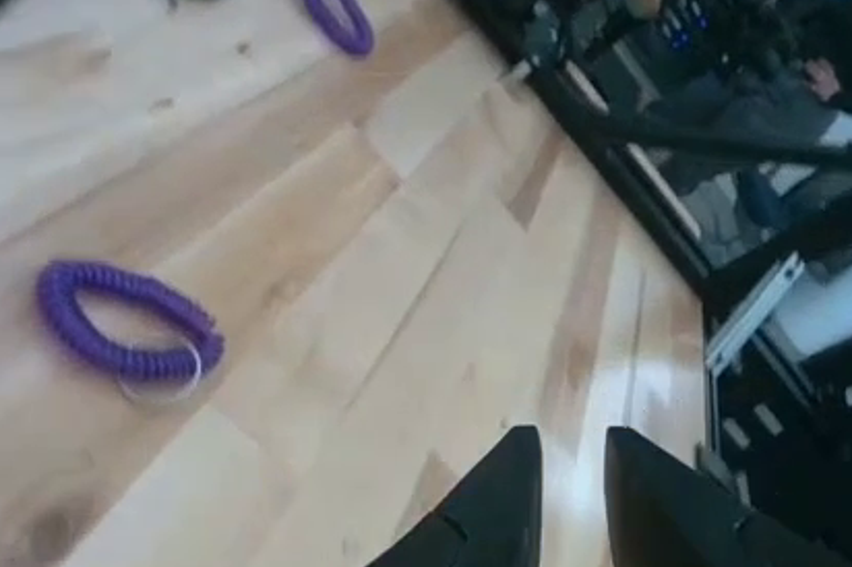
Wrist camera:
From which side should air be blown at the purple coil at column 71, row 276 to move it away from the photo's middle, right or left?
right

Is it accurate to tell a viewer of this photo that the purple coil sits on the right side of the purple keychain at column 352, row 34?
no

If someone said the purple keychain is farther from the camera than the purple coil, would they be wrong or right?
right

Would the purple keychain need a longer hook than the purple coil to pull it in to the camera?
yes

With the picture turned half a revolution, where would the gripper lie relative to the purple keychain, right or left?
left

